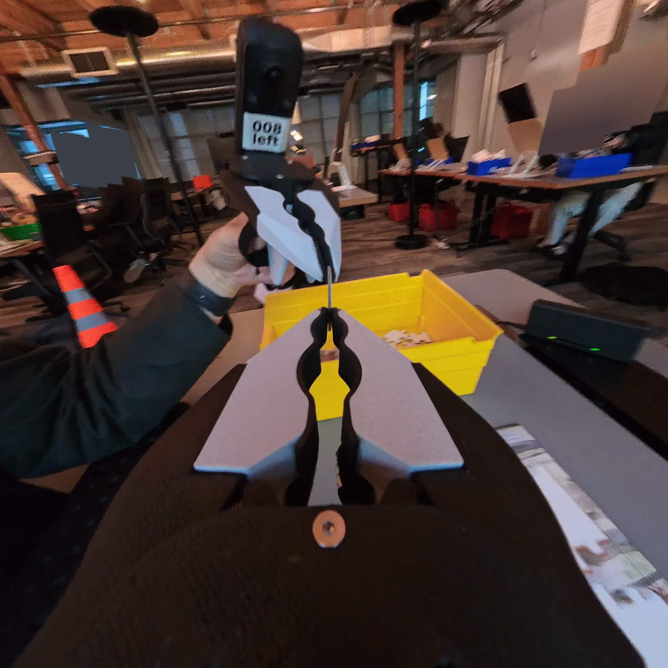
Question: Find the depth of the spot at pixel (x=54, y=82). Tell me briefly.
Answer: Maybe 15.1 ft.

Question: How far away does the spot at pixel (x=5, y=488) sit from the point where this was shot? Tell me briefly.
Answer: Roughly 0.9 ft.

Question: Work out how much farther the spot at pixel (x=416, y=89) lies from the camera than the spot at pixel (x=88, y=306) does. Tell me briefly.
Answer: Roughly 4.1 ft farther from the camera.

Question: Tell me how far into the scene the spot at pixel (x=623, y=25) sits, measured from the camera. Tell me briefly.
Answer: Depth: 7.1 ft.

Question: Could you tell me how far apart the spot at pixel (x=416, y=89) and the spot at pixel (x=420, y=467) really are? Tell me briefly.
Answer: I'd say 11.2 ft.

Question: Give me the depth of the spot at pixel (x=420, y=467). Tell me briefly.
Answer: I'd estimate 0.2 ft.

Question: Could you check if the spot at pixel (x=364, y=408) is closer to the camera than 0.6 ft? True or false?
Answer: True

